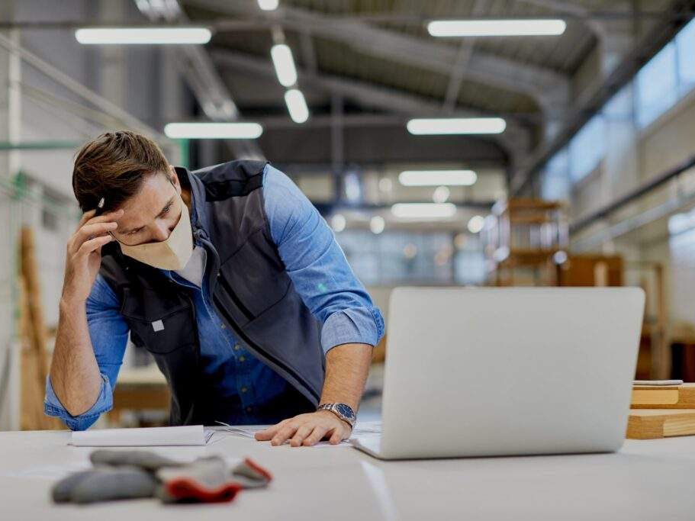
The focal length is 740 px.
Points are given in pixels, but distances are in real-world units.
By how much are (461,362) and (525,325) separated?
0.11m

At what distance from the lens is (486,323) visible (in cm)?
104

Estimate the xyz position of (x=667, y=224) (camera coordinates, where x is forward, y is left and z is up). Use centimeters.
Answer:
(944, -403, 45)

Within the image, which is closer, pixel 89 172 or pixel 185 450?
pixel 185 450

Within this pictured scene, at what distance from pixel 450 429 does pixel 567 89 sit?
44.6ft

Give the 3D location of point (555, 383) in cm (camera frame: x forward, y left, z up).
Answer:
(107, -30, -18)

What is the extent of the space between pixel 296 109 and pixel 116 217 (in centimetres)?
845

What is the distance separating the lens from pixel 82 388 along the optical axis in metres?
1.55

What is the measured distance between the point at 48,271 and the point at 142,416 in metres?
2.68

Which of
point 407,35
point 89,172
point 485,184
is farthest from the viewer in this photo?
point 485,184

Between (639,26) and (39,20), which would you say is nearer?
(39,20)

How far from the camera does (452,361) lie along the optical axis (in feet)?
3.39

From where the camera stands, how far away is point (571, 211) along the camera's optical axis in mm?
14509

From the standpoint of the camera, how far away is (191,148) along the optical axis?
15.8 metres

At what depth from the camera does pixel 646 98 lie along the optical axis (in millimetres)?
10270

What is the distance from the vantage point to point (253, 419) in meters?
1.81

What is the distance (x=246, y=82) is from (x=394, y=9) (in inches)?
276

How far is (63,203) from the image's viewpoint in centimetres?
899

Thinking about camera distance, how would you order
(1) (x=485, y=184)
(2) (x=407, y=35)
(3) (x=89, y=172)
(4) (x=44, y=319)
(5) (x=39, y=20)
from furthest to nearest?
(1) (x=485, y=184), (2) (x=407, y=35), (5) (x=39, y=20), (4) (x=44, y=319), (3) (x=89, y=172)

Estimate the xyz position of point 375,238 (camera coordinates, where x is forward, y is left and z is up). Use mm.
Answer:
(19843, -752, 590)

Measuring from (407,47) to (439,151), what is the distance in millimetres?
5618

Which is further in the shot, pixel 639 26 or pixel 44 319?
pixel 639 26

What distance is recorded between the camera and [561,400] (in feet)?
3.55
